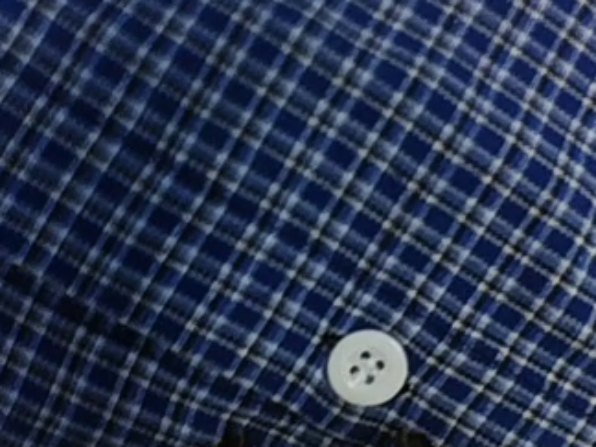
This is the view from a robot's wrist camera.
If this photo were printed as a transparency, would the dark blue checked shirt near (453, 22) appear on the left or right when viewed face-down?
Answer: left
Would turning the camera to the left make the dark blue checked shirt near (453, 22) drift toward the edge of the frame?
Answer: yes
